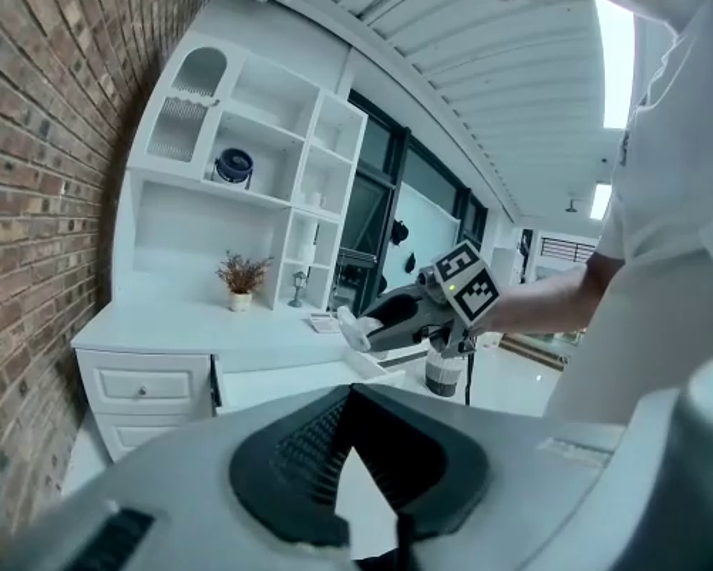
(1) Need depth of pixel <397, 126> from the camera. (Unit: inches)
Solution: 78.6 inches.
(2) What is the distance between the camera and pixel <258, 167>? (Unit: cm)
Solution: 97.8 centimetres.
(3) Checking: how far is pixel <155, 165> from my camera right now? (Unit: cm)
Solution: 53.2 centimetres.
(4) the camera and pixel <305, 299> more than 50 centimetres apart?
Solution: Yes.
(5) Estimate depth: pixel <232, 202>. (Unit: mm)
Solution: 970 millimetres.
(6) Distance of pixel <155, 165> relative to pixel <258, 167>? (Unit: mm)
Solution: 528 millimetres.
